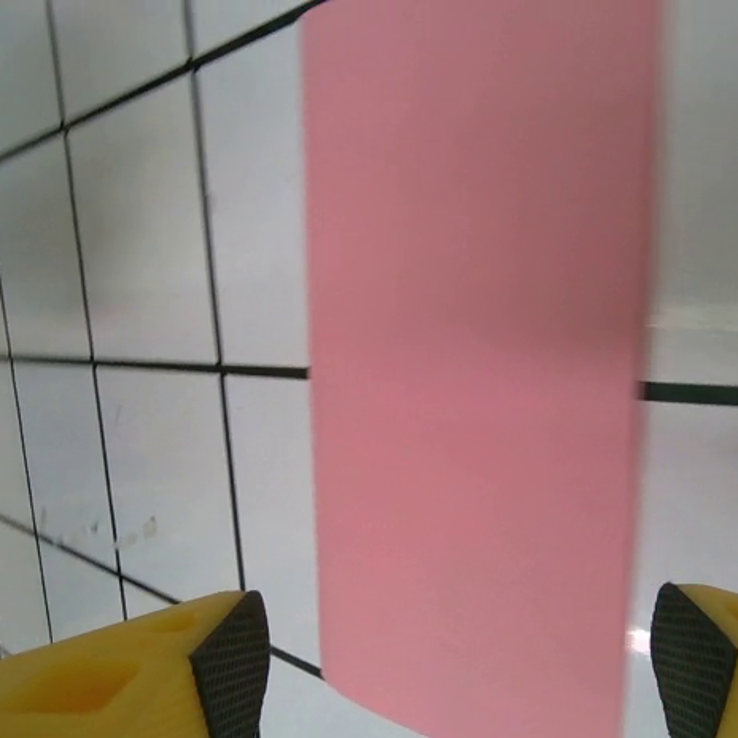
Prompt: What distance along the pointing axis separates the jaws from the salmon-pink paper sheet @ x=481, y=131? I need it in centimetres.
Response: 8.5 centimeters

Prompt: Which way is the salmon-pink paper sheet from the fingertips, left or right, and how far? I need it in centimetres.
Response: 0.5 centimeters right

Prompt: What is the vertical displacement of the salmon-pink paper sheet from the gripper axis in the gripper's own frame? I need it in centimetres.
Response: 6.1 centimeters up

